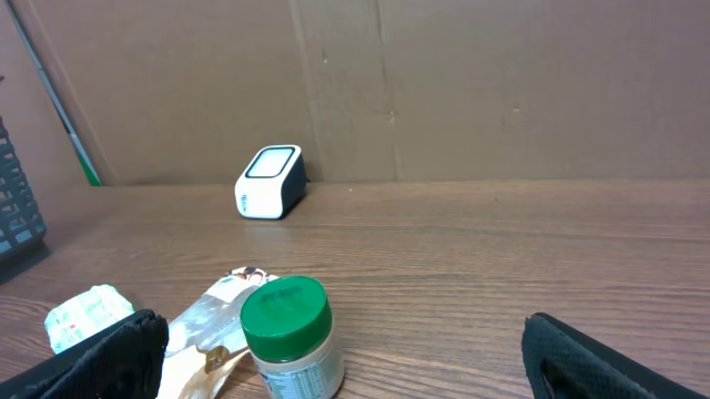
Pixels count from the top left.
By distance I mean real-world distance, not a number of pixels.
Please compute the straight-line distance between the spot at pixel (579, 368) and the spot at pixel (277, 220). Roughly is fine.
Around 0.54 m.
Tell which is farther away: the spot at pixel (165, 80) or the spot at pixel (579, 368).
The spot at pixel (165, 80).
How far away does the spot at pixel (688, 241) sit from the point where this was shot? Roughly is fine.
Around 0.38 m.
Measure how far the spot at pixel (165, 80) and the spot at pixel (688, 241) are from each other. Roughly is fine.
Around 0.87 m.
